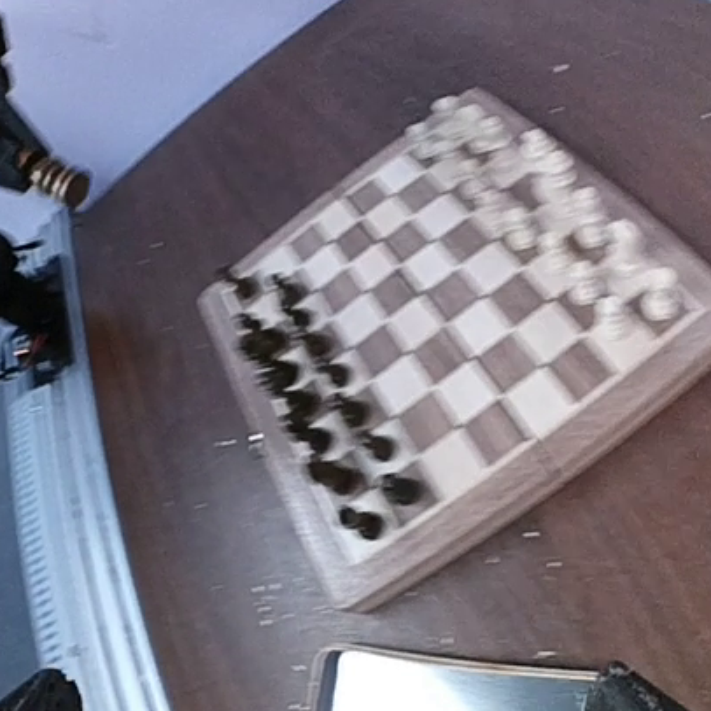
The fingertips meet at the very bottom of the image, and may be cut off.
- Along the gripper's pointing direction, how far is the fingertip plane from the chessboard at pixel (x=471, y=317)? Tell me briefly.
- Estimated 27.6 cm.
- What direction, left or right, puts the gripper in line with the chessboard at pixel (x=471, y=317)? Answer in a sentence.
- I'm going with right.
